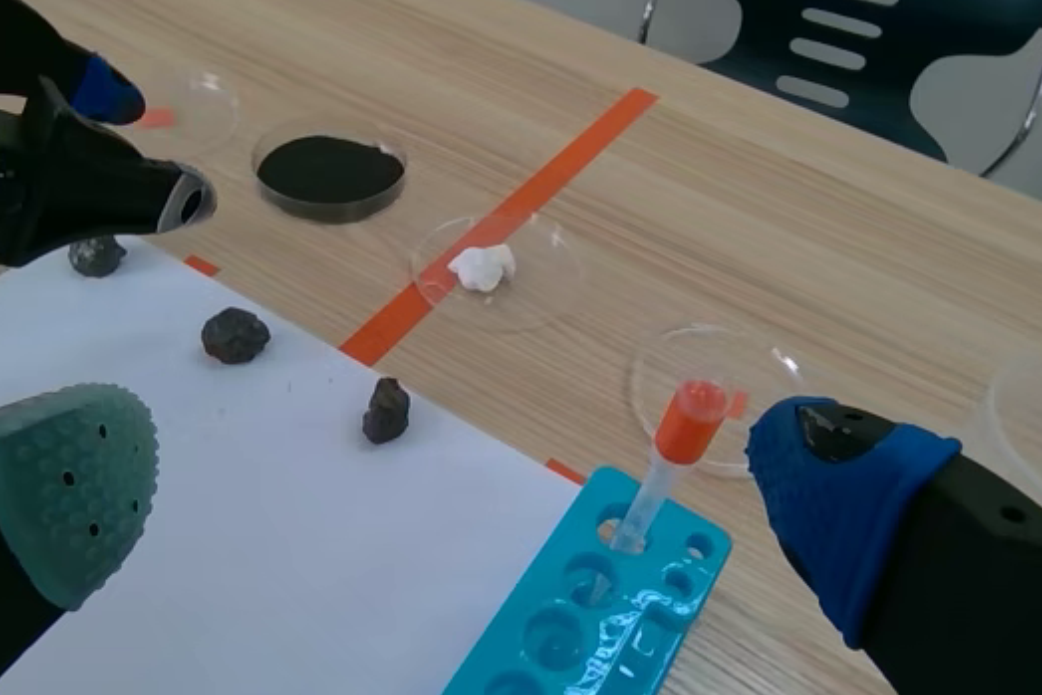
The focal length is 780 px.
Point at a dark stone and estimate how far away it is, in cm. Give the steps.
Pixel: (234, 337)
Edge pixels: (214, 356), (254, 315)
Size in pixels = sqrt((254 - 214)^2 + (356 - 315)^2) = 57 px
Physical size: about 2.6 cm
Depth = focal length * physical size / size in pixels = 780 * 2.6 / 57 = 35.6 cm
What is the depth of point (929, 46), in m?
1.038
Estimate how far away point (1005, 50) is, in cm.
100.8
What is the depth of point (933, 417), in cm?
39.1
